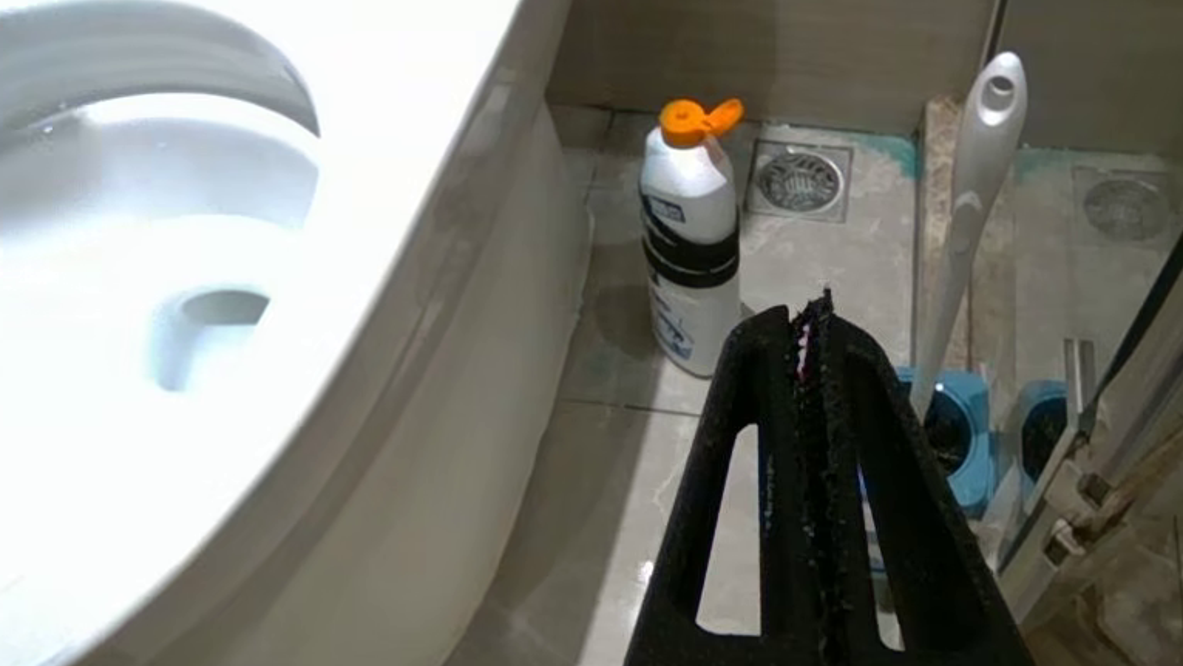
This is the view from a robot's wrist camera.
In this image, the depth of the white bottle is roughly 0.702 m.
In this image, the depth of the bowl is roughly 0.581 m.
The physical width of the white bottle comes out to 0.071 m.
